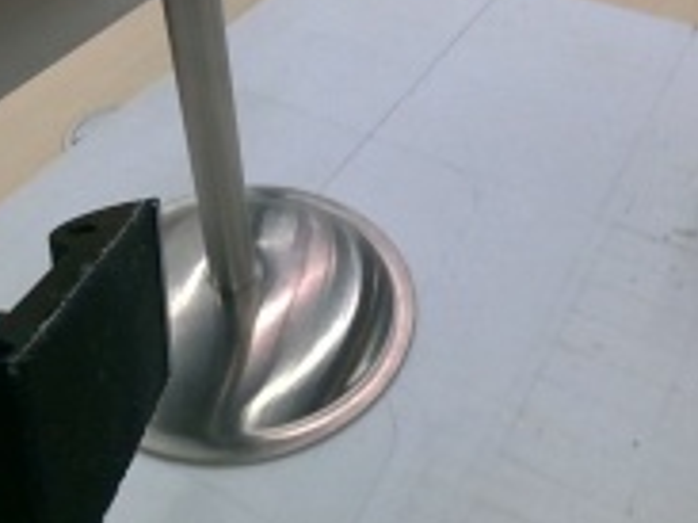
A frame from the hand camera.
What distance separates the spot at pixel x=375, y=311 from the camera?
about 34.8 cm
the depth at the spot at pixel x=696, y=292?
about 36.0 cm
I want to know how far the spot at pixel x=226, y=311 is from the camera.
about 34.3 cm
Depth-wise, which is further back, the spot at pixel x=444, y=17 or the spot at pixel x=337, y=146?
the spot at pixel x=444, y=17
